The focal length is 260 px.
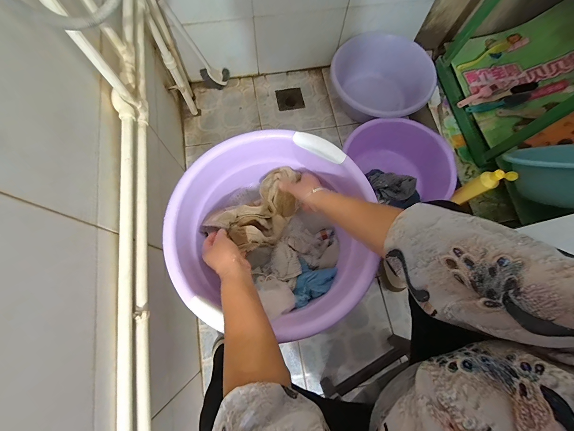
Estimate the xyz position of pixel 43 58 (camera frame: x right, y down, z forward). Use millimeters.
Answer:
(-335, -216, 358)

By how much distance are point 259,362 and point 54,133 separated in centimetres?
41.4

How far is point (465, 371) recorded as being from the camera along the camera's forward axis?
0.258 m

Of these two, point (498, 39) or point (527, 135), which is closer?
point (527, 135)

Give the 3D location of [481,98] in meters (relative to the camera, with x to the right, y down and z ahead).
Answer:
(0.727, -0.438, 0.973)

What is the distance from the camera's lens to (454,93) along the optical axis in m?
1.023

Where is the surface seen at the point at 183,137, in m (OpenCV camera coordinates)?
(-0.397, -0.297, 0.999)

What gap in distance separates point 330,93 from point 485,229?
2.984 ft

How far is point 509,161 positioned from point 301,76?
0.802 m

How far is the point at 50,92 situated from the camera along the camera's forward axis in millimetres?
364

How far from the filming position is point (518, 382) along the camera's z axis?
8.35 inches

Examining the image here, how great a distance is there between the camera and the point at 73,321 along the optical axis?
13.67 inches

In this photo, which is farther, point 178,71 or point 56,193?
point 178,71

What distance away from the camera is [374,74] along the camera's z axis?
3.243 ft

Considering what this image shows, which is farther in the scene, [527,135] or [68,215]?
[527,135]

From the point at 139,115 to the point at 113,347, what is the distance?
1.424 ft

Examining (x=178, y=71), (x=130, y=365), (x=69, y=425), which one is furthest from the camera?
(x=178, y=71)

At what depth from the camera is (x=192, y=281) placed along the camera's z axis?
0.462 meters

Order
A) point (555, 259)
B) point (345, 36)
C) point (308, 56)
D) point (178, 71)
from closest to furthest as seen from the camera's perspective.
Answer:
point (555, 259) < point (178, 71) < point (345, 36) < point (308, 56)

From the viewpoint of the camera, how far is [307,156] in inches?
21.92

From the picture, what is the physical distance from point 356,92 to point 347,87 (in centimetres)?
4.1

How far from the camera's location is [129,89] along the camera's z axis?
0.511m

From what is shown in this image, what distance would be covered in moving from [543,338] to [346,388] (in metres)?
0.568
